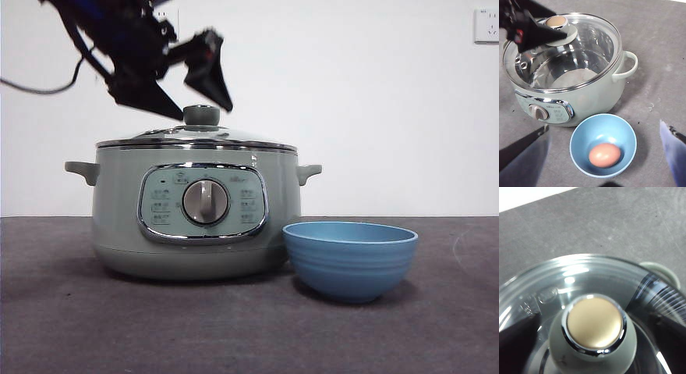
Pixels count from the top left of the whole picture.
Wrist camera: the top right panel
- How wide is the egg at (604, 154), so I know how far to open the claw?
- 58 mm
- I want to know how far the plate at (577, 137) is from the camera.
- 389 mm
